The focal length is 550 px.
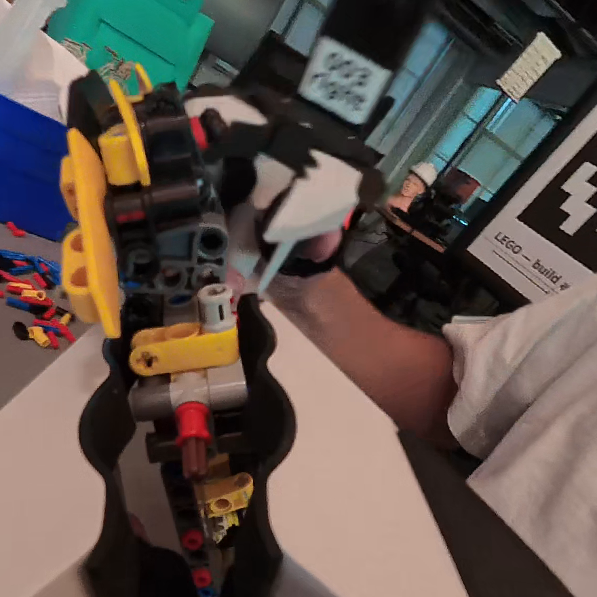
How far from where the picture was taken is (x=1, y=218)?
0.452m

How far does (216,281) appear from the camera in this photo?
4.42 inches

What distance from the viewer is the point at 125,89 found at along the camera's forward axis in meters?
1.223

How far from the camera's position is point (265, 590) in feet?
0.222

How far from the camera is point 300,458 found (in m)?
0.088

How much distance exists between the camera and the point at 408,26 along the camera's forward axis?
0.289 metres

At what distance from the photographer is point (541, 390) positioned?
1.403 ft

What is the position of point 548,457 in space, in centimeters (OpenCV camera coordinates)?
(14.5, 9.9, 35.3)

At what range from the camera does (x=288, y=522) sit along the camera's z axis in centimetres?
7.5

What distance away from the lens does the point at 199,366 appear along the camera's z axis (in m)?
0.112
